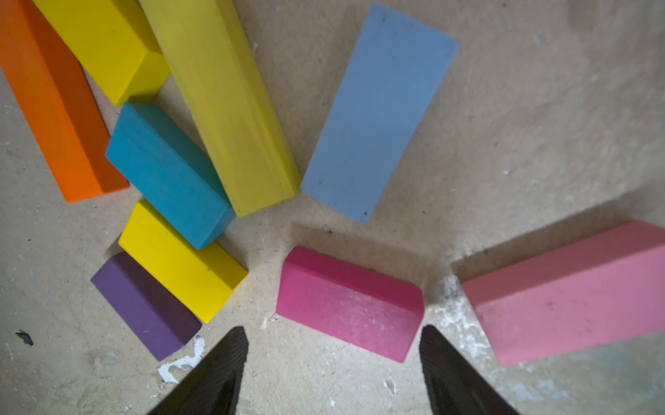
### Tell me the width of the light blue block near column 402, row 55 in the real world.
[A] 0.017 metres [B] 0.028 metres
B

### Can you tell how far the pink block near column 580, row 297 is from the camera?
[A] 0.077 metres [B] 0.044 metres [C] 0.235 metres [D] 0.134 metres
A

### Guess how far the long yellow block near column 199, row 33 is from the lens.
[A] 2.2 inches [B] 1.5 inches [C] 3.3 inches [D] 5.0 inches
C

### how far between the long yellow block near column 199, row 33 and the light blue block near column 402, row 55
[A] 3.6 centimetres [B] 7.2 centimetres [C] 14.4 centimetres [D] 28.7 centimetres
B

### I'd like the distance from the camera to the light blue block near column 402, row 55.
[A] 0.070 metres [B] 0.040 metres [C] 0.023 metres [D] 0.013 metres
A

